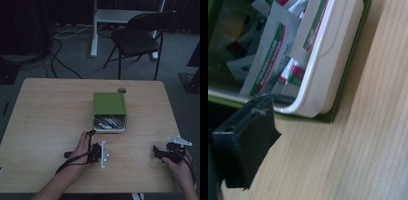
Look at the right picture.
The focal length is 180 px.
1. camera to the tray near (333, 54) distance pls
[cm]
13.7 centimetres
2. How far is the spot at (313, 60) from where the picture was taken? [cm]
12.6 centimetres
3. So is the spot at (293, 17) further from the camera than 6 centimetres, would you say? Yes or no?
yes
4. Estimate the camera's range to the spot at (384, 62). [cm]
14.9 centimetres
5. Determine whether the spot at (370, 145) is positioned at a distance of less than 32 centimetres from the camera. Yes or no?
yes
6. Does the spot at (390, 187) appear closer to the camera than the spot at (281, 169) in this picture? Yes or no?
yes
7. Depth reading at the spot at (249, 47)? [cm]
15.5 centimetres
